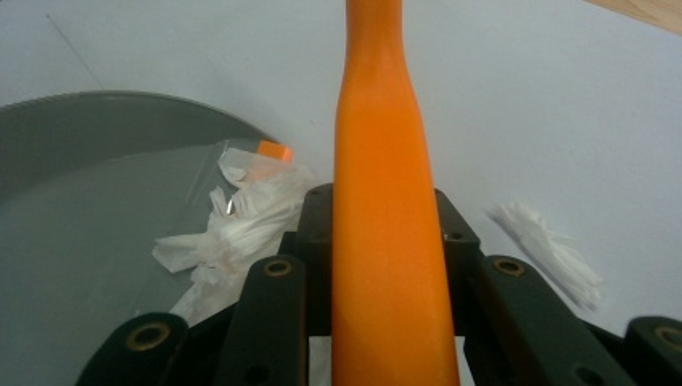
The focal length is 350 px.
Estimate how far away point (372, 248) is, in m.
0.073
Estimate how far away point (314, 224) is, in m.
0.087
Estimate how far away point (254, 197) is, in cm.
16.7
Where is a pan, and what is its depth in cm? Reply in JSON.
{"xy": [82, 211], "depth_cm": 16.9}
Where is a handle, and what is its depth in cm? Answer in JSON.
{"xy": [382, 200], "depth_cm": 7.9}
